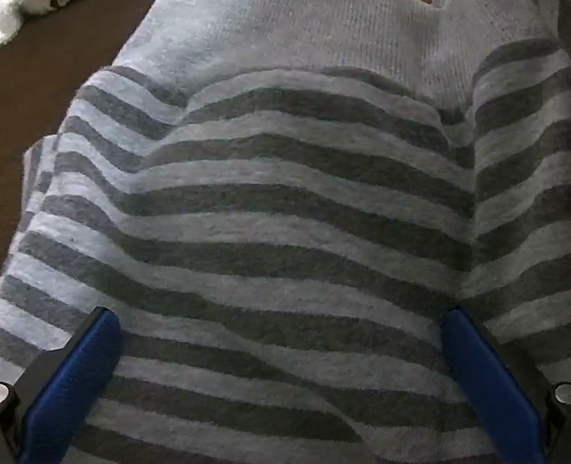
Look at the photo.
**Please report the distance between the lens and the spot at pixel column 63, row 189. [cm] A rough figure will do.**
About 13 cm

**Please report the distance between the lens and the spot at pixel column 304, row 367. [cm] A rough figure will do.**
About 10 cm

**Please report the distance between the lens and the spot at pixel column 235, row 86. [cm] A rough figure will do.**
About 14 cm

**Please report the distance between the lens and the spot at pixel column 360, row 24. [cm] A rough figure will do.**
About 15 cm

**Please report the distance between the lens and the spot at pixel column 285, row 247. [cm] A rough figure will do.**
About 12 cm

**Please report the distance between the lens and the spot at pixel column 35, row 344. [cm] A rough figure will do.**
About 11 cm

